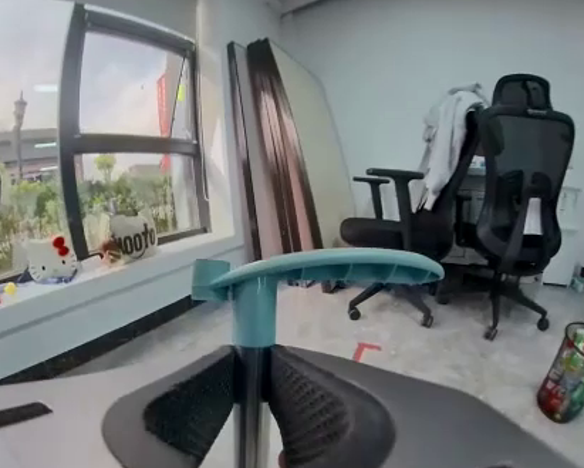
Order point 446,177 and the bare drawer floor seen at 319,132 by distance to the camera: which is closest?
not visible

